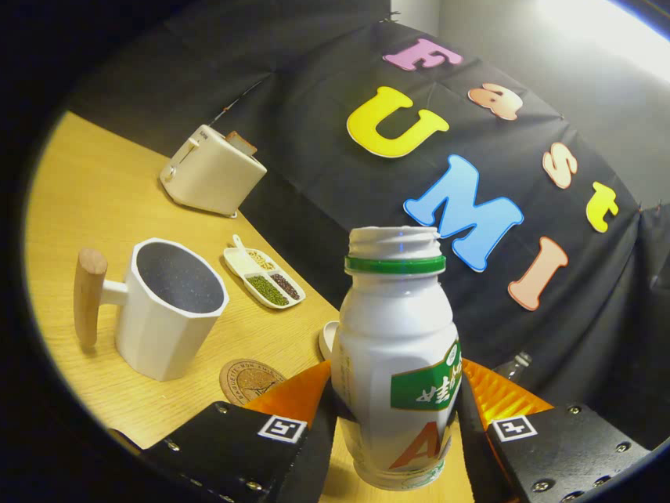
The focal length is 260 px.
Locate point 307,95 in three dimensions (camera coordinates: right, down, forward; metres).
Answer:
(-0.162, -0.725, 0.876)

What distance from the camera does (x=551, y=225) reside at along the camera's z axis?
63.2 centimetres

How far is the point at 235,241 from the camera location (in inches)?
20.31

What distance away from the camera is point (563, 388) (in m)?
0.458

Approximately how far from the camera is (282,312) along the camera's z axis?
399 millimetres

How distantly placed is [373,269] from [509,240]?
30.98 inches

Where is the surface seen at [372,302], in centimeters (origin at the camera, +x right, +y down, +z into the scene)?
(1.3, 2.1, 8.9)

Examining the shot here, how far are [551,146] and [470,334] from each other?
0.870 m

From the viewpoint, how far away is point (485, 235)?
689mm

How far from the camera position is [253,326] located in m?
0.318

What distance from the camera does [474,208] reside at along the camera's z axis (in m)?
0.703

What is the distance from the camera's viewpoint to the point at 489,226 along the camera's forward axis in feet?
2.257

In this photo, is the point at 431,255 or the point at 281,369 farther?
the point at 281,369

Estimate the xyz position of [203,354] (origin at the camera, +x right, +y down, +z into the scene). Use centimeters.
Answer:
(-14.2, 11.3, 21.6)

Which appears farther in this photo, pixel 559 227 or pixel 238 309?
pixel 559 227

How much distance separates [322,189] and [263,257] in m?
0.396

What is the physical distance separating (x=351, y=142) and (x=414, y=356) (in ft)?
2.869

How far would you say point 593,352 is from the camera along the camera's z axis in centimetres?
45.0

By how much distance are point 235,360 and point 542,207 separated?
94.4cm

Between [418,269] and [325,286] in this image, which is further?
[325,286]

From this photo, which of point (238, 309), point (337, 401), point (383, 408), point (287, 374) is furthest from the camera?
point (238, 309)

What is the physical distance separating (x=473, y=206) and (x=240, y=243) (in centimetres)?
66.7

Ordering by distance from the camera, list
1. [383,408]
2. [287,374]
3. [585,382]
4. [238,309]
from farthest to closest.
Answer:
[585,382]
[238,309]
[287,374]
[383,408]
